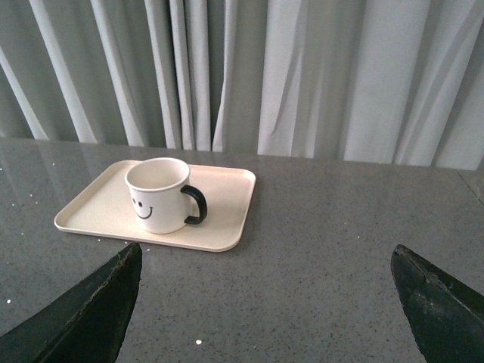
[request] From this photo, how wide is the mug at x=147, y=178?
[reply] roughly 9.2 centimeters
